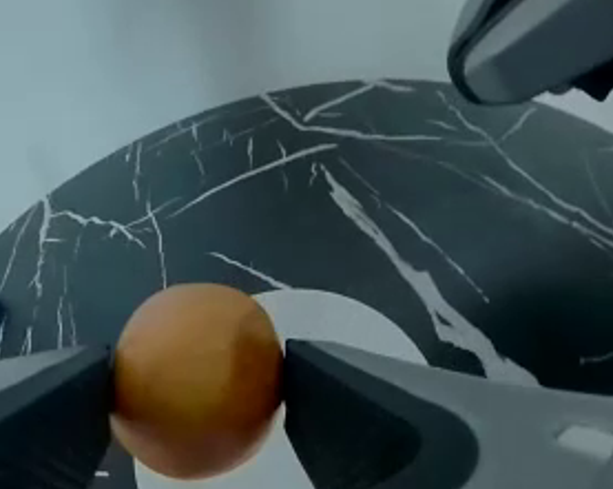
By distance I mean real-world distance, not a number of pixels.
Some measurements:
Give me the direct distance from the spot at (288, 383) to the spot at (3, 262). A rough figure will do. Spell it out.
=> Forty-three centimetres.
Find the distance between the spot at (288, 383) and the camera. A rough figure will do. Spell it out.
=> Ten centimetres.
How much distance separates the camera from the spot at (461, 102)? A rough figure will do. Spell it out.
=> Thirty-three centimetres.
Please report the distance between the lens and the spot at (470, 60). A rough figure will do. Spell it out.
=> Eleven centimetres.
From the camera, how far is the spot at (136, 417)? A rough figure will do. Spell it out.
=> Eight centimetres.
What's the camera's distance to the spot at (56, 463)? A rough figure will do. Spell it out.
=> Five centimetres.
